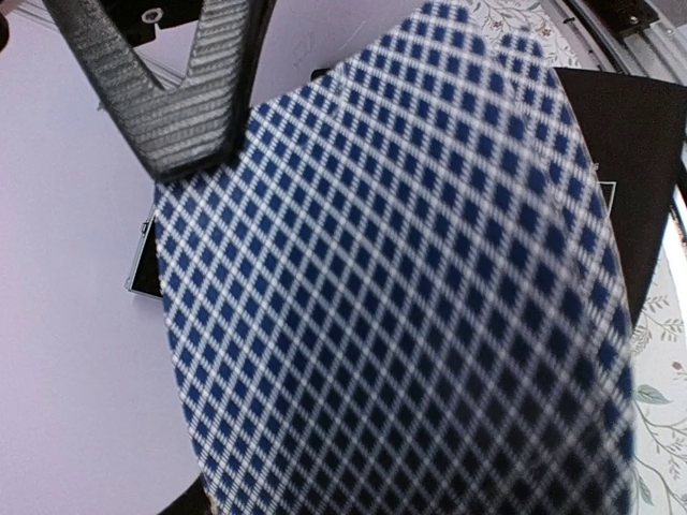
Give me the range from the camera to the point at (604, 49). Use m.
Looks like 0.322 meters.

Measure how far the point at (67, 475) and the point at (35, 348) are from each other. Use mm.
I get 210 millimeters.

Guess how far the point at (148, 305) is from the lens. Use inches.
Close to 23.3 inches.

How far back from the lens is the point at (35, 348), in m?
0.423 meters from the camera.

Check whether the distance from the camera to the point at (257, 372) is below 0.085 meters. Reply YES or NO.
YES

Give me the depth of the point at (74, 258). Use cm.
51.0 centimeters from the camera.

